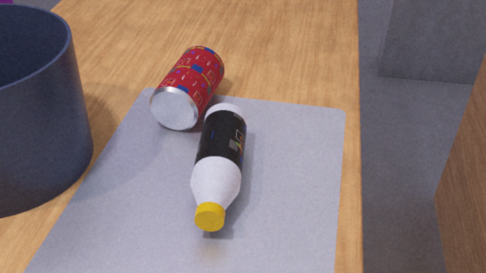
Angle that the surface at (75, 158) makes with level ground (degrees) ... 88°
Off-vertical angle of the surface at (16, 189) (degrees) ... 2°
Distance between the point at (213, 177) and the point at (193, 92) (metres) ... 0.157 m
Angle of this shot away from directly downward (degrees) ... 53°
